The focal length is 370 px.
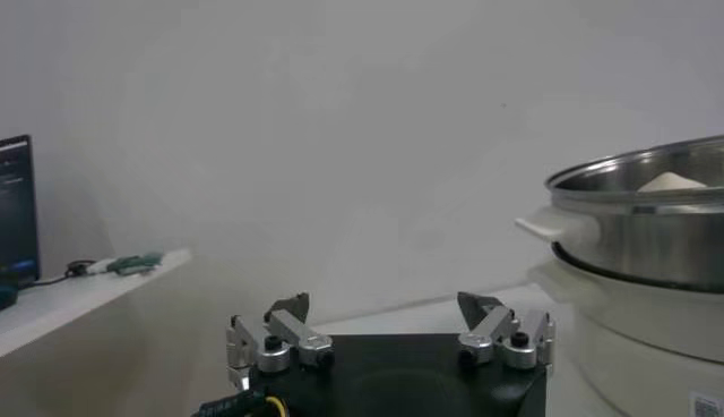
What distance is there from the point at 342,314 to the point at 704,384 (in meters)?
0.553

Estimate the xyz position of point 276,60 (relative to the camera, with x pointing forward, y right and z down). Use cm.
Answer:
(66.8, -15.4, -27.6)

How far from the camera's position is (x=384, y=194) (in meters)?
0.692

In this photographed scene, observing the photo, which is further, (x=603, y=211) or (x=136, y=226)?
(x=136, y=226)

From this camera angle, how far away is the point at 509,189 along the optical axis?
2.207 ft

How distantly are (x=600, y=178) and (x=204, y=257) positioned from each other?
2.266 ft

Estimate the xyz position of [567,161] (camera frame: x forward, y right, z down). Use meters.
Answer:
(0.656, 0.363, -0.094)

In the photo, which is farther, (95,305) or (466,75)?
(466,75)

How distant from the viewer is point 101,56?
699mm

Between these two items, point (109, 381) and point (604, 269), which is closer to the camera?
point (604, 269)

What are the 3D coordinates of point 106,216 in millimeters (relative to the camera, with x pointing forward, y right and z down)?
(754, -520, 5)

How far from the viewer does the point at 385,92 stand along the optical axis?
0.661m

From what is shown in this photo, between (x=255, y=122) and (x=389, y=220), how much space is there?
0.308 meters

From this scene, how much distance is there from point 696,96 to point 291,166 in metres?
0.703

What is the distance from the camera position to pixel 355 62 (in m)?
0.657

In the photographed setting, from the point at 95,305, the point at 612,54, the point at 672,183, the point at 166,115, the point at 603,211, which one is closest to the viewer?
the point at 603,211

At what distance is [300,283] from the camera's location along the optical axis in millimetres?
739

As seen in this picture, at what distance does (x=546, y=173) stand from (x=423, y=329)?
13.76 inches

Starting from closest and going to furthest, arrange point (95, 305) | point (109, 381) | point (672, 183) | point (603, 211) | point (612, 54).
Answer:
point (603, 211)
point (672, 183)
point (95, 305)
point (612, 54)
point (109, 381)

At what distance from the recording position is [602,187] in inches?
18.31

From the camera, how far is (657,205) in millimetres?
268

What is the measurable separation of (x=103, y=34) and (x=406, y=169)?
0.620 metres

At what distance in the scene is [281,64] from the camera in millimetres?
669
